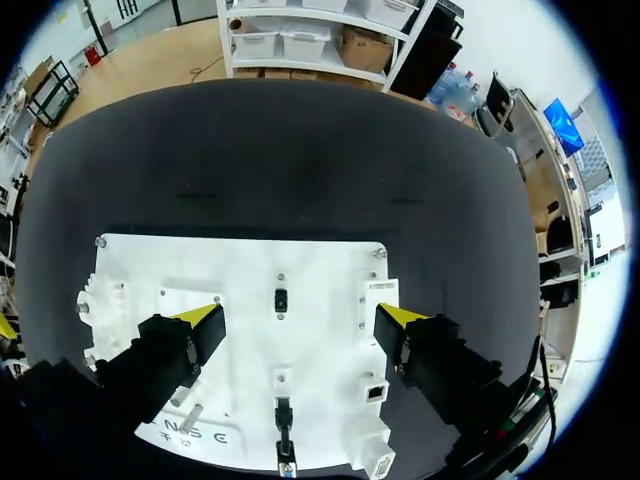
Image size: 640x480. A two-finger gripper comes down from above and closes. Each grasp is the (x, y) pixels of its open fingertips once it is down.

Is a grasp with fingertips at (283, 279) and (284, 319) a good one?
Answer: Yes

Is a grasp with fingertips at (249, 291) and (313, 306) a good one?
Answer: Yes

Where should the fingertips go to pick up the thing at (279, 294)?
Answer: [[261, 299], [300, 300]]

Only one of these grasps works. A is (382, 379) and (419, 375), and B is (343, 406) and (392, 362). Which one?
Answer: B

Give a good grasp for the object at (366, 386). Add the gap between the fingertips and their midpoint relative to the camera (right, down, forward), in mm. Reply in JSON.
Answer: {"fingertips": [[348, 392], [392, 384]], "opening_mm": 43, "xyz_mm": [56, 137, 144]}

